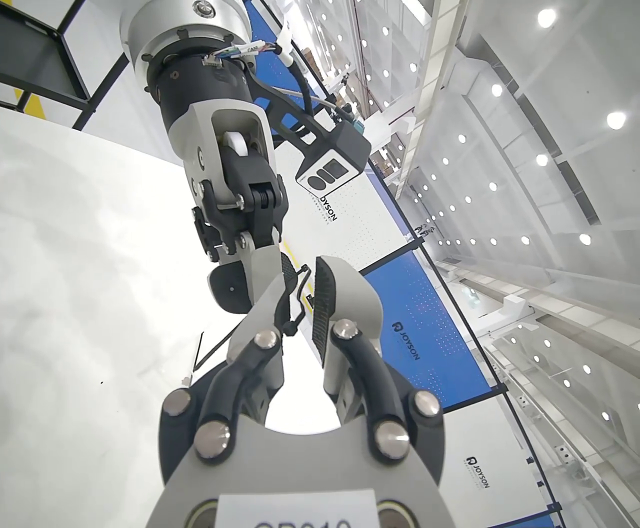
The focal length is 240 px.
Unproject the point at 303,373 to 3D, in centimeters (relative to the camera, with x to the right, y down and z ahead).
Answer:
(-2.3, 25.8, 54.6)

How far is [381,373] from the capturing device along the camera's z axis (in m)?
0.071

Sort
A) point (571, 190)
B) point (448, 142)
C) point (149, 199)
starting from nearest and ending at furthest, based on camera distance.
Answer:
point (149, 199)
point (571, 190)
point (448, 142)

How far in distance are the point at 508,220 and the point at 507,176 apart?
840 millimetres

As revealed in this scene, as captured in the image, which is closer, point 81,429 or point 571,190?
point 81,429

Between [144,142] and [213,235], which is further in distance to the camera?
[144,142]

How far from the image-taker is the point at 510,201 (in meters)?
3.930

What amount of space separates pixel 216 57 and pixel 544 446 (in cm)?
553.4

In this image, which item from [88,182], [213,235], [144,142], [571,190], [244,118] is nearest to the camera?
[244,118]

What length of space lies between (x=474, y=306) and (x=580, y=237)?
2.017m

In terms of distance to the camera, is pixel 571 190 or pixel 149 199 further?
pixel 571 190

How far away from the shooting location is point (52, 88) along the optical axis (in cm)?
52.1

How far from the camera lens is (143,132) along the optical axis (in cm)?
149.0

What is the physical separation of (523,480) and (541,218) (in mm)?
3455

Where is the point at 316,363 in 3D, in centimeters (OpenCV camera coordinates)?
(0.6, 26.6, 61.3)

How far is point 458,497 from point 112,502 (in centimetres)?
293.9

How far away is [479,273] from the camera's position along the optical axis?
5099 mm

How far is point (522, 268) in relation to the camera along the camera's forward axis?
4402 mm

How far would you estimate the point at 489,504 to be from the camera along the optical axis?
6.338 feet

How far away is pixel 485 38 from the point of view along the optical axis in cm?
289.8

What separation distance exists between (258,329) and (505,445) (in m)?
2.579

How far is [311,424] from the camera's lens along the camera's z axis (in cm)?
47.7

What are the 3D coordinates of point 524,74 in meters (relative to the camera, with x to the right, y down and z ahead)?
(2.567, -2.231, 2.740)
